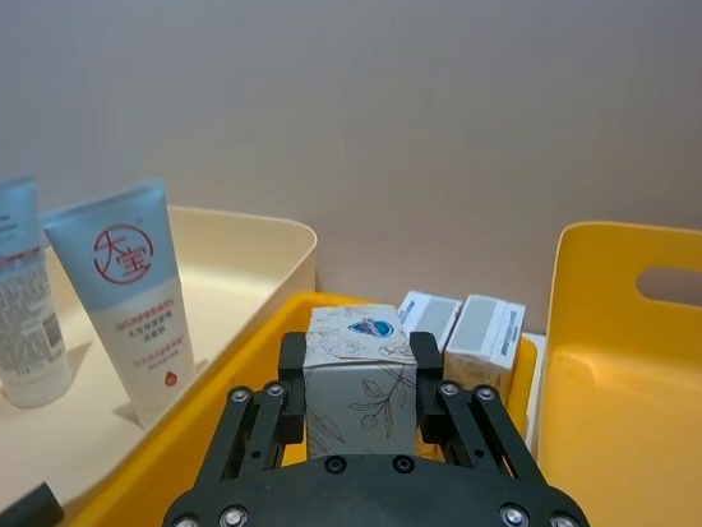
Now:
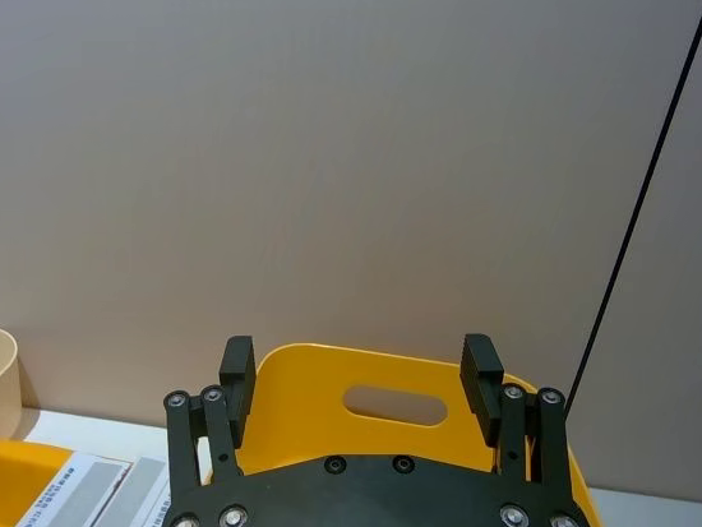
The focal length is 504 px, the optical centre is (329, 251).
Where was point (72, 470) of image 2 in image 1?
[413, 302]
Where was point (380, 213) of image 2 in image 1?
[700, 77]
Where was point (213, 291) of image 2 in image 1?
[500, 177]
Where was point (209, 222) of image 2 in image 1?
[504, 105]
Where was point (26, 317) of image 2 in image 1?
[320, 211]
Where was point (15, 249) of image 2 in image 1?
[318, 148]
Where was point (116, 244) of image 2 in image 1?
[410, 135]
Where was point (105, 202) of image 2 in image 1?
[403, 95]
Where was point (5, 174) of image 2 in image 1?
[317, 78]
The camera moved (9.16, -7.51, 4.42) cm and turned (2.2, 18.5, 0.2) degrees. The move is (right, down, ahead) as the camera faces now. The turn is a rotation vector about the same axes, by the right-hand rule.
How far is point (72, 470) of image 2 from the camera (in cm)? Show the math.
Match in image 1: (413, 302)
Lens distortion: small
Without the rotation = (413, 302) rotated by (-2.2, -18.5, -0.2) degrees = (249, 322)
Shift in x = 249 - 72 = 177 px
Pixels from centre = 249 - 329 = -80 px
Depth = (focal length * move right - pixels from centre * move ahead) / shift = (504 * 9.16 - (-80) * 4.42) / 177 = (4616.64 - (-353.6)) / 177 = 4970.24 / 177 = 28.1 cm
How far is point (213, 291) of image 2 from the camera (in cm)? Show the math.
Match in image 1: (500, 177)
Lens distortion: small
Without the rotation = (500, 177) rotated by (-2.2, -18.5, -0.2) degrees = (331, 200)
Shift in x = 331 - 213 = 118 px
Pixels from centre = 331 - 329 = 2 px
Depth = (focal length * move right - pixels from centre * move ahead) / shift = (504 * 9.16 - 2 * 4.42) / 118 = (4616.64 - 8.84) / 118 = 4607.8 / 118 = 39.0 cm
